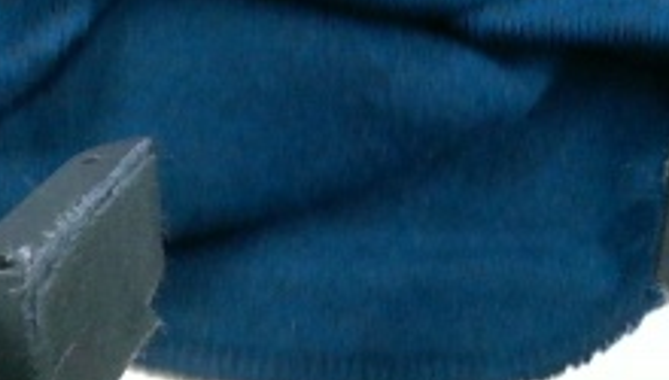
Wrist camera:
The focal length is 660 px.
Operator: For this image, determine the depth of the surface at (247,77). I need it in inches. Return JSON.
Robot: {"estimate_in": 5.5}
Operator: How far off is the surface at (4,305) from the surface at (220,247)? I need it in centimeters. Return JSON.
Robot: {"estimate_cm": 8.8}
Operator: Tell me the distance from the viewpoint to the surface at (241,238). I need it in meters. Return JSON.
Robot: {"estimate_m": 0.154}
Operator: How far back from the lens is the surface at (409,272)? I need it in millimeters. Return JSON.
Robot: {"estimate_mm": 151}
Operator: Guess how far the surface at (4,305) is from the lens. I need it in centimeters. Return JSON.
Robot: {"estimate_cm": 6.6}
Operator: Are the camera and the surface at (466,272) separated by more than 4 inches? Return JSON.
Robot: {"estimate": true}
